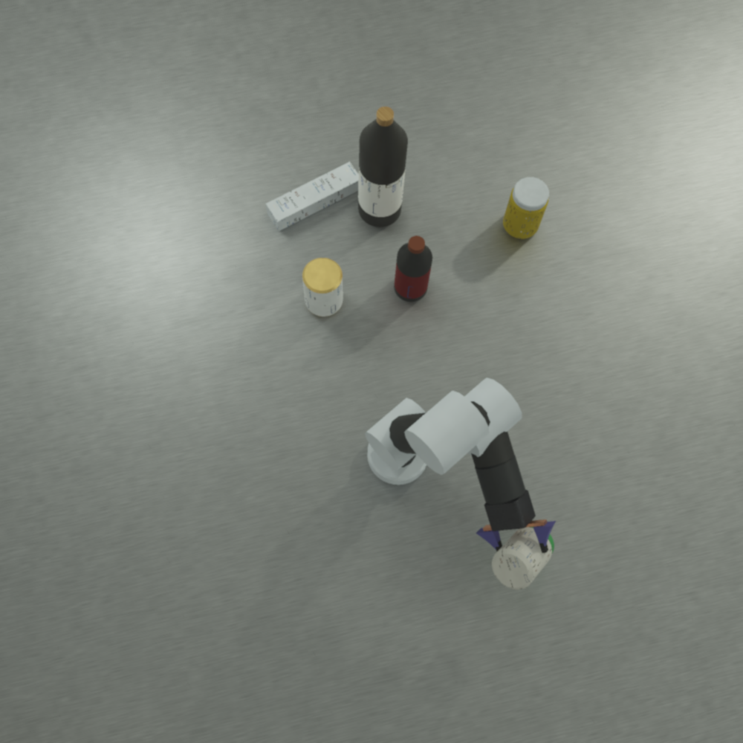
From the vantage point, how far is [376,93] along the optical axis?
199.1 cm

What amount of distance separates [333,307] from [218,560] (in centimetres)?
51.5

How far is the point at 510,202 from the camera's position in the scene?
5.888ft

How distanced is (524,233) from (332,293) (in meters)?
0.421

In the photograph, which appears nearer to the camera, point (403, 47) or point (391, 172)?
point (391, 172)

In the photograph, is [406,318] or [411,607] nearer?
[411,607]

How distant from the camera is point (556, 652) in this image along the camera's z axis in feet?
5.189

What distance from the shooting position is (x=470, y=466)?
169.7cm

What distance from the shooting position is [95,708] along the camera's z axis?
1.534m

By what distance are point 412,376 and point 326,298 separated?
0.220 m

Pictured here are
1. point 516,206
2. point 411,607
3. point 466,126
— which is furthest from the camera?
point 466,126

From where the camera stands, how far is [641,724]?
5.063ft

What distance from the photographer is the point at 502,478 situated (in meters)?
1.415

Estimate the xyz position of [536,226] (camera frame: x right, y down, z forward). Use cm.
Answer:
(32.7, -28.7, 183.4)

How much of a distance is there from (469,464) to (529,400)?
6.78 inches

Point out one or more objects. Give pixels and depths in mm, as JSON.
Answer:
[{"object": "jar", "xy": [521, 559], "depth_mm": 1409}]

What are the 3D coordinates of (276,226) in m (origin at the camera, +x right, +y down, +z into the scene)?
(-0.190, -0.290, 1.859)

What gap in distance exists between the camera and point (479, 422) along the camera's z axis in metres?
1.335
